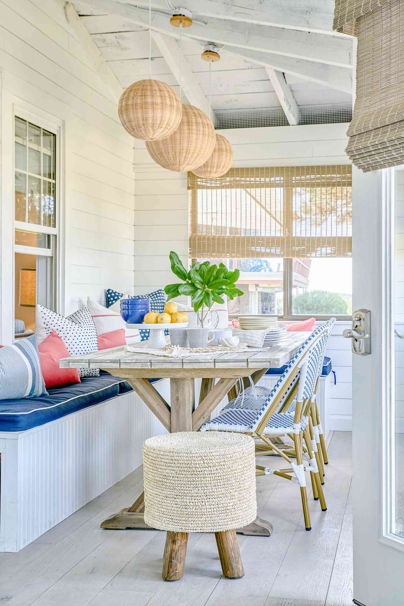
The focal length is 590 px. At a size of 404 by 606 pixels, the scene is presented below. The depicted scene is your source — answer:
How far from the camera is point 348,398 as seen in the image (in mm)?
5121

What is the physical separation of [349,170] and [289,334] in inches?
89.2

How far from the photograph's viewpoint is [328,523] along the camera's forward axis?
280 centimetres

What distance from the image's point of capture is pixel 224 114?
5.76m

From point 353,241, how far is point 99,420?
5.83 feet

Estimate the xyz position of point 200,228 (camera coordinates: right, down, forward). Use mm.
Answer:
(-12, -718, 5715)

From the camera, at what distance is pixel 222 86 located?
5.26m

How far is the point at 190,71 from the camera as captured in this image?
5.04 meters

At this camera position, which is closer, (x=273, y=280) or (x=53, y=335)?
(x=53, y=335)

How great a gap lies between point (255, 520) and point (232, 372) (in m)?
0.76

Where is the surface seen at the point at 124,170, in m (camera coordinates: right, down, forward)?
(-0.73, -1.26, 5.60)

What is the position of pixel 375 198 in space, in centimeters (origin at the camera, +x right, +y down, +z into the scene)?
(57, -34, 192)

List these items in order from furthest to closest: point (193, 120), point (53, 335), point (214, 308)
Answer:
point (214, 308)
point (193, 120)
point (53, 335)

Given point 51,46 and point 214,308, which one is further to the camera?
point 214,308

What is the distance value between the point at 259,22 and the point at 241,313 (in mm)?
3043

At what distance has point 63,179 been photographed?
4418 millimetres

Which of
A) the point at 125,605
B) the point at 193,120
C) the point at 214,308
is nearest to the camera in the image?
the point at 125,605

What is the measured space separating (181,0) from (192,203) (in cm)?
233

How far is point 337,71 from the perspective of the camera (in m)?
4.21

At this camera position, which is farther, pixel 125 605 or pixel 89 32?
pixel 89 32

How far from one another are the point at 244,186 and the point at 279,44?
2007 mm

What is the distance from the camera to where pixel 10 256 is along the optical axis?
12.3ft

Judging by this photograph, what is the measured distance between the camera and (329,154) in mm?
5418
